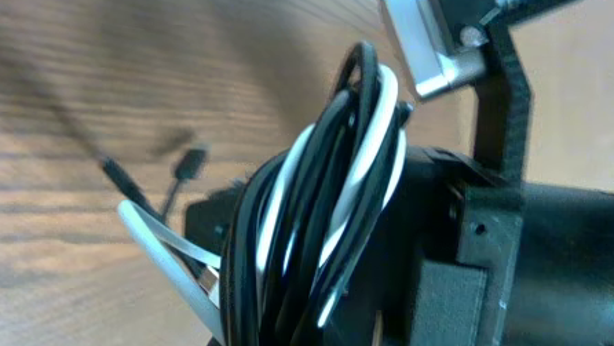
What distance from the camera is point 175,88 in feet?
0.977

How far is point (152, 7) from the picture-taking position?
285mm

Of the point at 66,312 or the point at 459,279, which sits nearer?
the point at 459,279

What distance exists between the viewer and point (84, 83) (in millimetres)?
243

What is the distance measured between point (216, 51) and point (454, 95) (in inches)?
26.20

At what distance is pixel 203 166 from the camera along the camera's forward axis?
0.316m

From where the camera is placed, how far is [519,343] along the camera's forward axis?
136 mm

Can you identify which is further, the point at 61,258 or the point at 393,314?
the point at 61,258

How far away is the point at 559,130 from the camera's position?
2.673 ft

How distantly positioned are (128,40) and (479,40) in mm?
214

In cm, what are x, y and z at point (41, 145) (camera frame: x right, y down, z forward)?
(-13.6, -1.4, 22.1)

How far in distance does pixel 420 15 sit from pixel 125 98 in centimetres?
19.3

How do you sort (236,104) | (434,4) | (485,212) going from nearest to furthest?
1. (485,212)
2. (434,4)
3. (236,104)

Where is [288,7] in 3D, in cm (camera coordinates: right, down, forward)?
(-1.8, -15.4, 41.9)

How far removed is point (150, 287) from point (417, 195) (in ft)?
0.661

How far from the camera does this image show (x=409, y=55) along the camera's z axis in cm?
13.7

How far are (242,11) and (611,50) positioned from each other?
0.687 meters

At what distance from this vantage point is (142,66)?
27.6 centimetres

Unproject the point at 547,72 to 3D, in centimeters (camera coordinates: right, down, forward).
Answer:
(42.5, -17.8, 81.8)

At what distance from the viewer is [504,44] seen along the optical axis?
0.426 ft

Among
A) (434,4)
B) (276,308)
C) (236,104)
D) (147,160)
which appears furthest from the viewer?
(236,104)

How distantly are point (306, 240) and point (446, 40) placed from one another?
8.0cm

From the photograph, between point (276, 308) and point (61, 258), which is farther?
point (61, 258)
